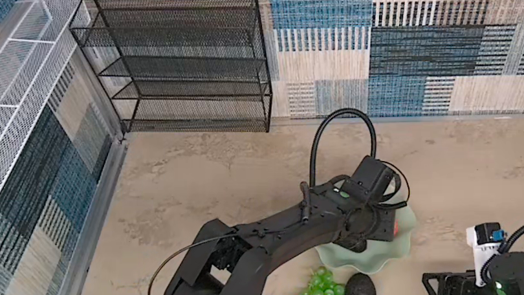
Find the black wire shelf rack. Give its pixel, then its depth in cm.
(171, 59), 113.0 cm
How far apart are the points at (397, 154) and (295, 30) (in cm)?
36.9
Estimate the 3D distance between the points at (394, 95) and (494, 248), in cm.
59.3
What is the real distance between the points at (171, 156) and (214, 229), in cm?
66.6
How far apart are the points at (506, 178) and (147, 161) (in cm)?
83.5
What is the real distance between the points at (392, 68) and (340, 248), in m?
0.46
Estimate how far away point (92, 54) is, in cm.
110.0
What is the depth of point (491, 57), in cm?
115.2
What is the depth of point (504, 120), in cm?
124.4
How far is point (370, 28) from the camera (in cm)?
108.0
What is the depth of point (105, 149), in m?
1.23
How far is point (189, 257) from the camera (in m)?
0.56
